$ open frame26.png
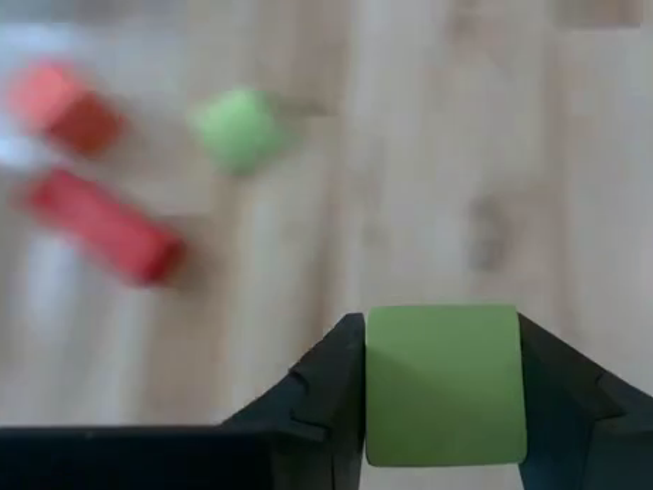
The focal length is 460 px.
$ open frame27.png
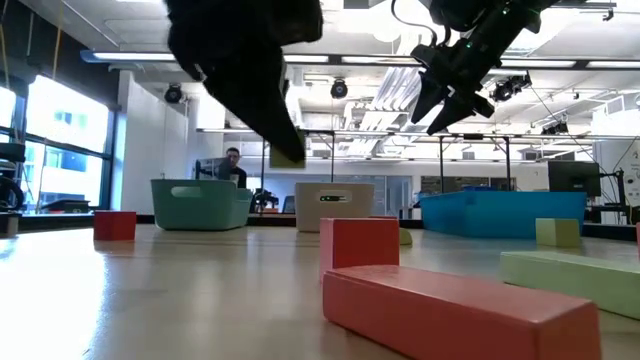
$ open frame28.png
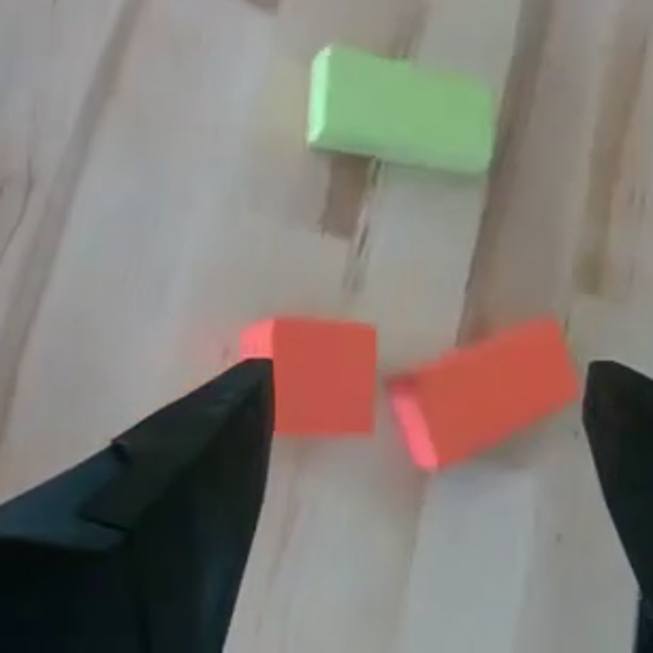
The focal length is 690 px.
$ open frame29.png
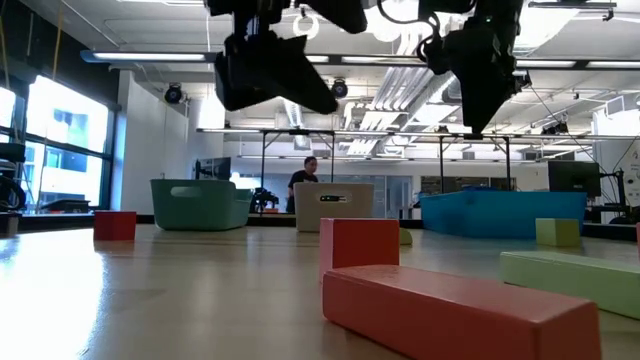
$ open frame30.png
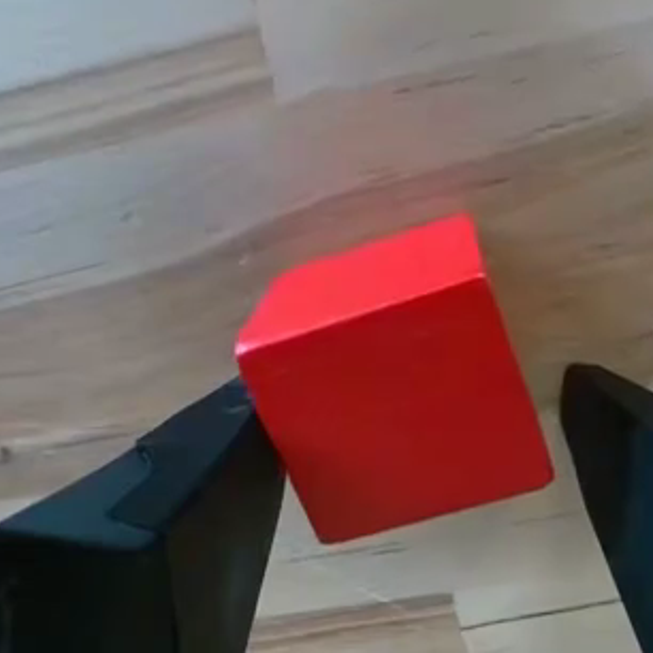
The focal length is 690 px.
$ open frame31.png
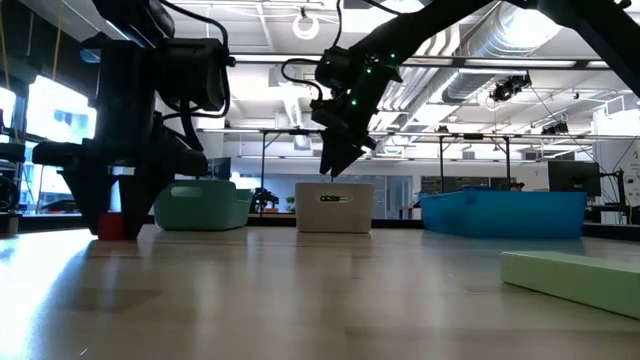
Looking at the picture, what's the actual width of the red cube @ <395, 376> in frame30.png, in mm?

About 31 mm.

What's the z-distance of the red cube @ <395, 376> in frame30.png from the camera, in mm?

81 mm.

